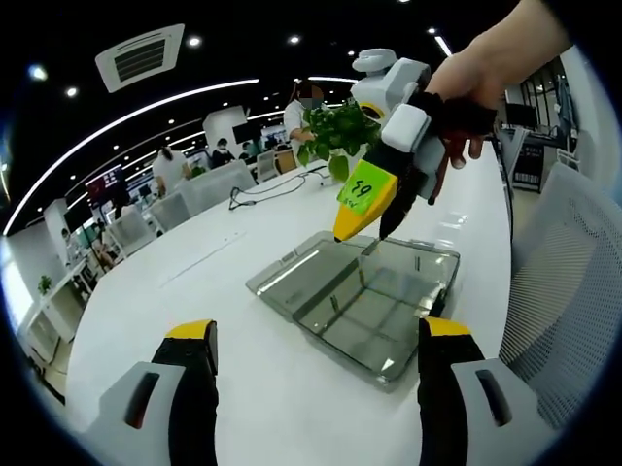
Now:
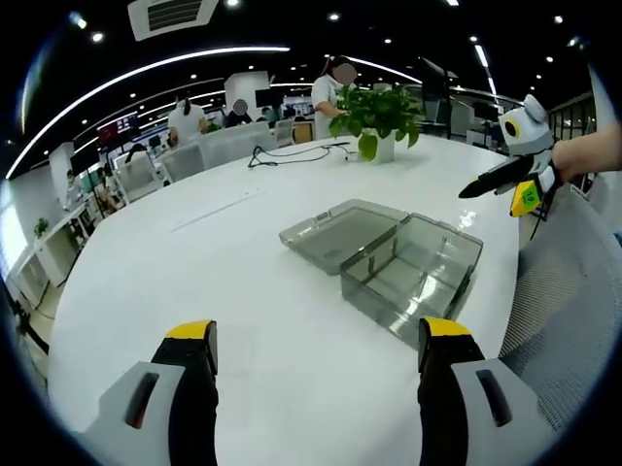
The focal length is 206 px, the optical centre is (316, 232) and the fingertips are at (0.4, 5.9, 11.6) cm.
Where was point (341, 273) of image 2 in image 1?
[296, 321]
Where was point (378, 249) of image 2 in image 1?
[341, 285]
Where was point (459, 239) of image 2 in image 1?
[432, 255]
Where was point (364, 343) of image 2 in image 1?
[332, 389]
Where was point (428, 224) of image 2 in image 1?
[397, 246]
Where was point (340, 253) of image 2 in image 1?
[301, 296]
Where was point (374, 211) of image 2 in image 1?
[342, 241]
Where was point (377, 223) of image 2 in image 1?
[344, 255]
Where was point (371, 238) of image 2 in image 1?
[334, 274]
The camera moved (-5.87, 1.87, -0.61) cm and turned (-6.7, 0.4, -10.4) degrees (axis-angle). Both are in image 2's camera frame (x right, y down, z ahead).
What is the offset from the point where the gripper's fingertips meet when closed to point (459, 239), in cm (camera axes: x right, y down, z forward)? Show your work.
Same point in image 1: (432, 255)
Lens distortion: too large to triangulate
Depth by eye ≈ 22.5 cm
Right of the camera ≈ 19.0 cm
Down from the camera ≈ 0.9 cm
Offset = (right, down, depth) - fingertips = (19.0, 0.9, 22.5) - (0.4, 5.9, 11.6) = (18.6, -5.0, 10.9) cm
Between the fingers? no
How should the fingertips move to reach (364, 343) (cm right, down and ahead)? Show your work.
Same point in image 1: (332, 389)
Lens distortion: too large to triangulate
Depth by eye ≈ 17.1 cm
Right of the camera ≈ 4.6 cm
Down from the camera ≈ 10.5 cm
Offset = (right, down, depth) - fingertips = (4.6, 10.5, 17.1) - (0.4, 5.9, 11.6) = (4.2, 4.6, 5.5) cm
Between the fingers? no
